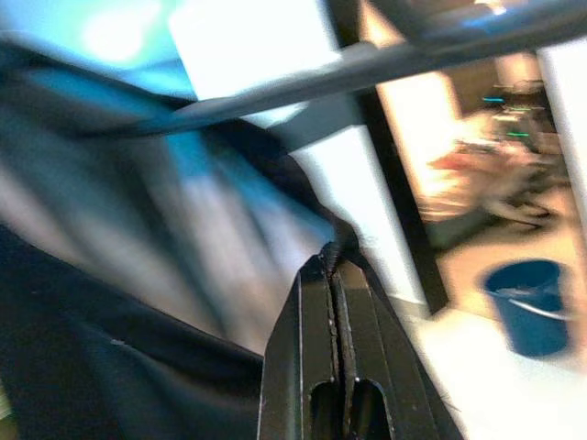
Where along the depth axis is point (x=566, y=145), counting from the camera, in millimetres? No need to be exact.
Approximately 943 millimetres
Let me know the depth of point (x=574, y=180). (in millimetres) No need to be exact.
Approximately 957 millimetres
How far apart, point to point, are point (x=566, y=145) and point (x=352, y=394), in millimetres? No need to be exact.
Approximately 1138 millimetres
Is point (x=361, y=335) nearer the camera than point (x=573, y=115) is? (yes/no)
Yes
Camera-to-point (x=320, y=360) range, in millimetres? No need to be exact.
Approximately 68 millimetres
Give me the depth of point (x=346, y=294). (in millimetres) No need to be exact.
Approximately 81 millimetres
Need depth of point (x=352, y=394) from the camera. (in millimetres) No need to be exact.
Approximately 64 millimetres
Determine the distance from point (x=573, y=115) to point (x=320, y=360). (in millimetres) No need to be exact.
Approximately 1109 millimetres
